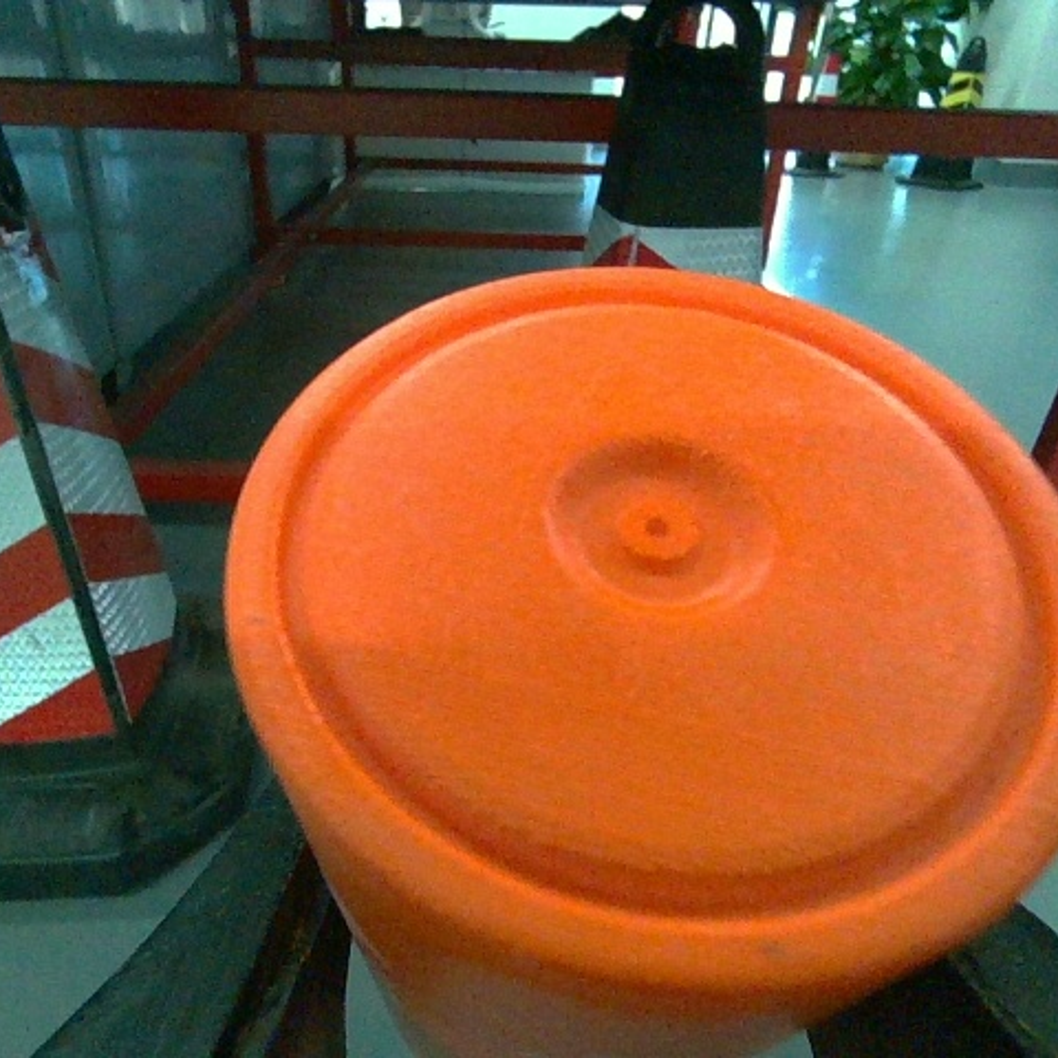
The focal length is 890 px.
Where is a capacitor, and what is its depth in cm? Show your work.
Pixel: (657, 640)
Endpoints: (490, 282), (850, 1002)
Apparent size = sqrt((850 - 490)^2 + (1002 - 282)^2) = 805 px
Physical size ≈ 6.0 cm
Depth = focal length * physical size / apparent size = 890 * 6.0 / 805 = 6.6 cm
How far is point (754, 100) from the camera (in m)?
0.620
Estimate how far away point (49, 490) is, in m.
0.649
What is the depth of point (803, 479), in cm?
6.2
